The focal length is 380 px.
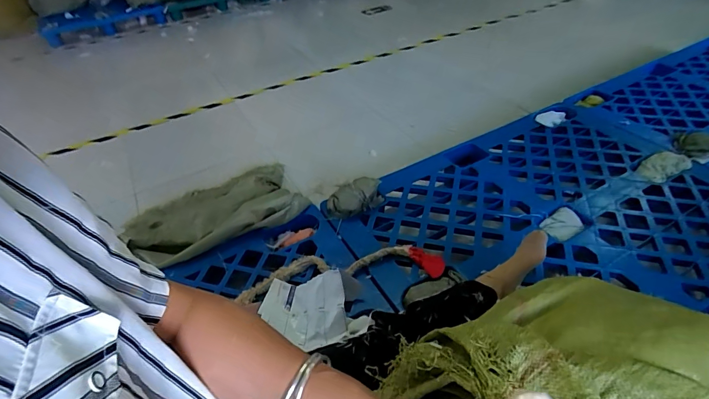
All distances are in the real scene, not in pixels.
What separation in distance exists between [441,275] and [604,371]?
0.659 metres

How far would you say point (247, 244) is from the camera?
118.4 centimetres

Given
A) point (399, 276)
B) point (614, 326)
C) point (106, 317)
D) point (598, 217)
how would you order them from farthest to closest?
point (598, 217) → point (399, 276) → point (614, 326) → point (106, 317)

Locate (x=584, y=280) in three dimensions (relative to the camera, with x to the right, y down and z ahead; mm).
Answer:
(326, 116, 544)

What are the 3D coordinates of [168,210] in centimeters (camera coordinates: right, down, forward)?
(-72.3, 4.3, 149.0)

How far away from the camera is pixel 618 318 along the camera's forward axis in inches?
18.01

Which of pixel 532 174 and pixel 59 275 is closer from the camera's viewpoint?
pixel 59 275

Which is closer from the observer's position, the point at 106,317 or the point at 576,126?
the point at 106,317

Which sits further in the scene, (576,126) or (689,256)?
(576,126)

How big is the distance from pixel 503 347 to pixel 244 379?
0.282 m

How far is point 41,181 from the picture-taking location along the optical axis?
242 mm

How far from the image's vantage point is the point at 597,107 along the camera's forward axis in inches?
64.53

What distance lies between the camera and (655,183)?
4.274 feet

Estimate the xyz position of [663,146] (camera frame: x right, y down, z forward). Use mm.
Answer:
(1149, -195, 1421)

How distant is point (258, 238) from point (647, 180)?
1319 millimetres

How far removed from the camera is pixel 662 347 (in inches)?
16.10

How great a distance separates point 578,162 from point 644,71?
84.0cm

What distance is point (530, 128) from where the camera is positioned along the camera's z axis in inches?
61.00

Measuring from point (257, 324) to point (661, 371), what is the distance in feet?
1.327

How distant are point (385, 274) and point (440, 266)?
0.506 feet

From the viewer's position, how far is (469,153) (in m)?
1.456

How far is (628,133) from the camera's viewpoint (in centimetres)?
148.9

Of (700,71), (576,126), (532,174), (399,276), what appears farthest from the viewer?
(700,71)
